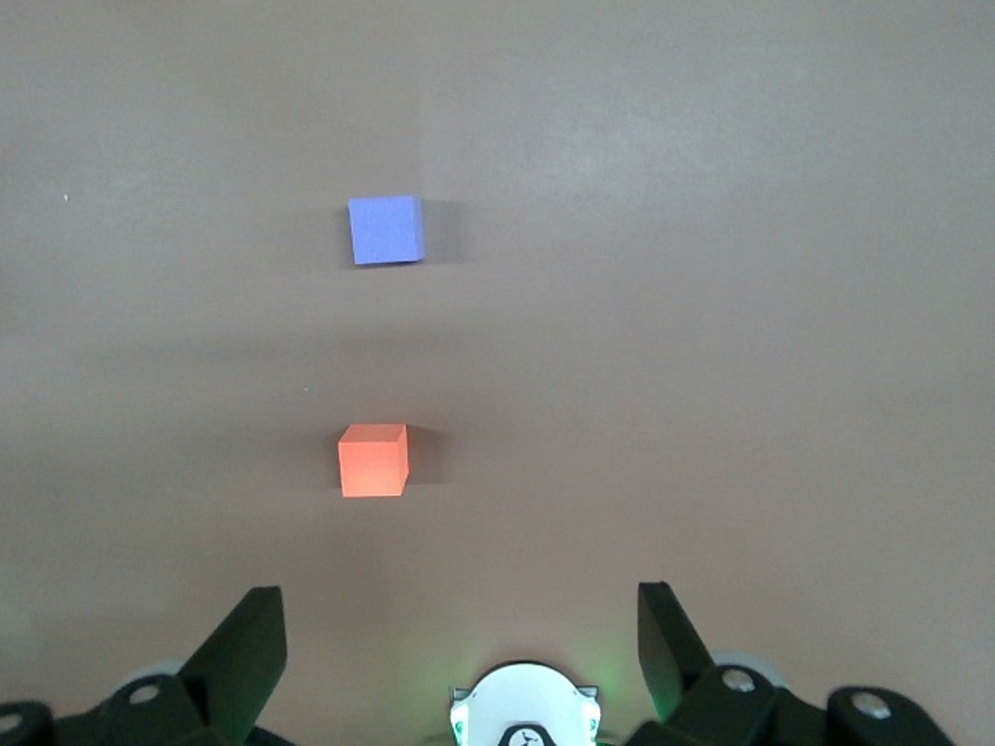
Is the width of the small orange-red matte cube at (x=370, y=449) above 3 centimeters?
1. Yes
2. No
1
Tell me the width of the small light sky-blue matte cube at (x=389, y=237) in the real world.
1. 6.7 centimeters
2. 14.0 centimeters
1
